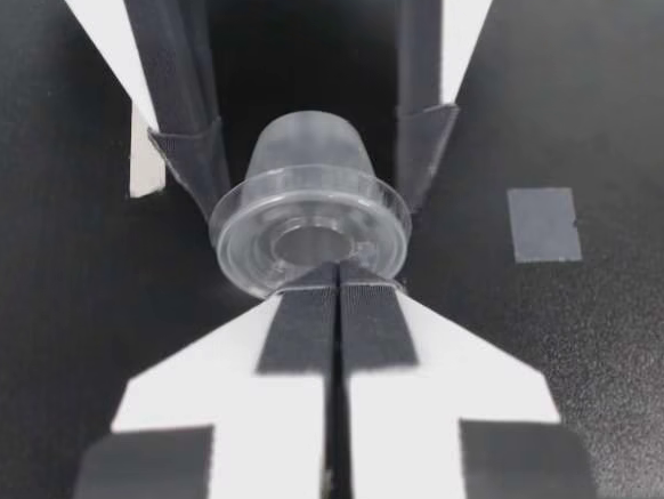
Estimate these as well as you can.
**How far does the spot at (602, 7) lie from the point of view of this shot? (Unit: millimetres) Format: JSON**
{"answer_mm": 215}

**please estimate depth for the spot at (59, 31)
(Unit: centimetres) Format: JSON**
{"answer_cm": 20.0}

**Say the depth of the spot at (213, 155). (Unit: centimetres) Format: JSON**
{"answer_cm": 15.9}

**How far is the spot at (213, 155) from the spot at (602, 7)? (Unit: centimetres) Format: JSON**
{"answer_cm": 13.1}

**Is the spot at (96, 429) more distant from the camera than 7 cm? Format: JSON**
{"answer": true}

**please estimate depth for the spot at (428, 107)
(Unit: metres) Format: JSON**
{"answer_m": 0.146}

